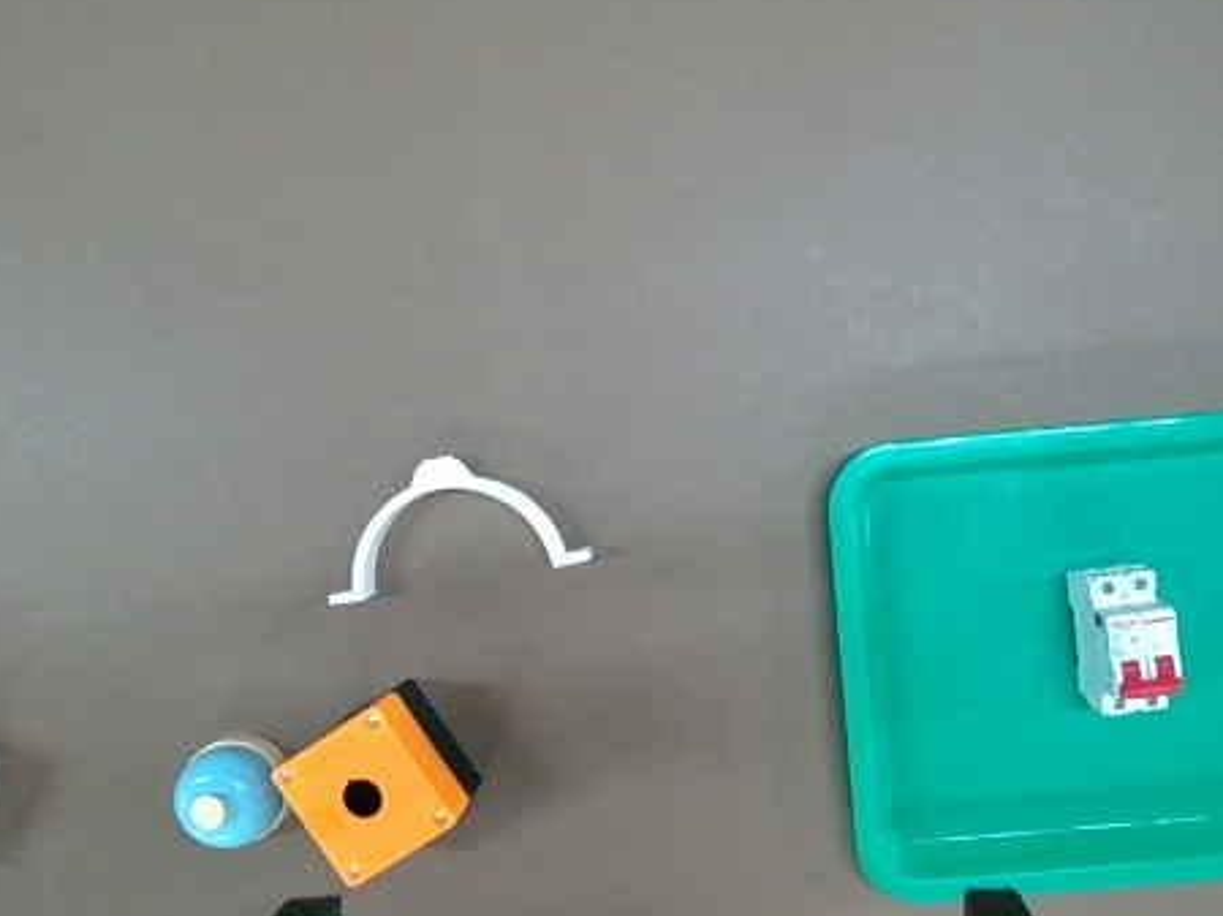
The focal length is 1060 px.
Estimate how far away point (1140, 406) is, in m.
0.588
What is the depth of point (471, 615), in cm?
61.4
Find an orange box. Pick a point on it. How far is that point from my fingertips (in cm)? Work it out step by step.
Where the fingertips would meet: at (654, 911), depth ≈ 16.4 cm
Orange box: at (381, 784), depth ≈ 56.1 cm
Forward = object depth - fingertip depth = 56.1 - 16.4 = 39.7 cm
Right of the fingertips ≈ -17.2 cm
Down from the fingertips ≈ 7.7 cm
Total distance = √(forward² + right² + down²) = √(39.7² + (-17.2)² + 7.7²) = 43.9 cm
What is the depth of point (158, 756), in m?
0.629
